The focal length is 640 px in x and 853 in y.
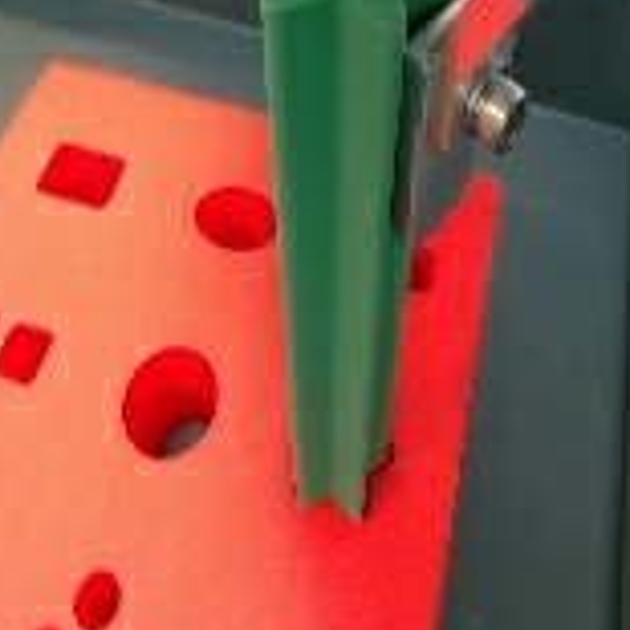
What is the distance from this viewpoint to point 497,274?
1.038ft

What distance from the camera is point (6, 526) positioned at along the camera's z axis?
224 mm

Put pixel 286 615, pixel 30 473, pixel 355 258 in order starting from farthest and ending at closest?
pixel 30 473, pixel 286 615, pixel 355 258

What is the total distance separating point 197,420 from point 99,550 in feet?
0.243

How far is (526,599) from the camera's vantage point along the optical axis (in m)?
0.252

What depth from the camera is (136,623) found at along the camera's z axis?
0.682 feet

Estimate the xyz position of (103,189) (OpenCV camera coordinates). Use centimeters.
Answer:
(-9.9, -4.5, 30.3)

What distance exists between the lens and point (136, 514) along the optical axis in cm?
22.3

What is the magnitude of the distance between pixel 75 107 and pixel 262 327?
0.135m

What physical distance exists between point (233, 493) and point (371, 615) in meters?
0.056

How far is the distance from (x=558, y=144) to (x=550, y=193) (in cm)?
2.9

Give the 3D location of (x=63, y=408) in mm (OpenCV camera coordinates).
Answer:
(-93, 26, 241)

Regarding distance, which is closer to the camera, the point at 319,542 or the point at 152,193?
the point at 319,542

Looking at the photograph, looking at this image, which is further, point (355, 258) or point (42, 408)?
point (42, 408)

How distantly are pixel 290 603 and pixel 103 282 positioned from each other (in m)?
0.125

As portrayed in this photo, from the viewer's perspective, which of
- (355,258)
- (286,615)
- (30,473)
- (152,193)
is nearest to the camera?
(355,258)

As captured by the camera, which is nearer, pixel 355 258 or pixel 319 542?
pixel 355 258

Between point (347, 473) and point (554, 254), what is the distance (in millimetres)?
175

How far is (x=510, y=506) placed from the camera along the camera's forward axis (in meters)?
0.268

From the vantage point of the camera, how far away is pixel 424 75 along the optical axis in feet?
0.354

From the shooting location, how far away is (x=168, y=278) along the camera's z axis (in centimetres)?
26.3

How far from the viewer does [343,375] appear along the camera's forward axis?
6.80 inches

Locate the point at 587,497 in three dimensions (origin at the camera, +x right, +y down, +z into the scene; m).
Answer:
(0.117, 0.059, 0.267)
